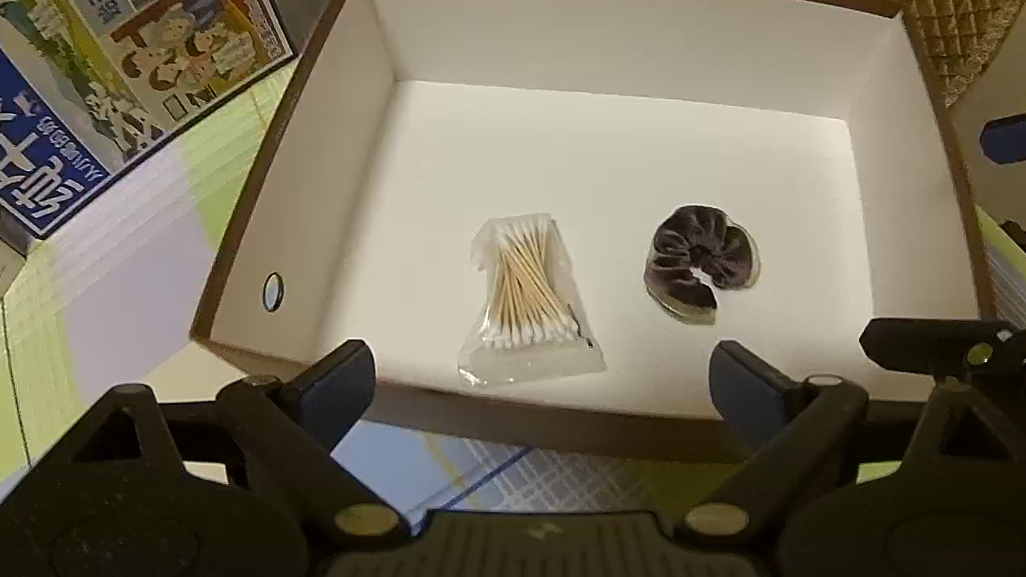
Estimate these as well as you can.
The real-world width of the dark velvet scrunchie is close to 0.063 m.
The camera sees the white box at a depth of 0.288 m.
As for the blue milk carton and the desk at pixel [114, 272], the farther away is the desk.
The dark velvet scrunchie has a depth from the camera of 0.327 m.
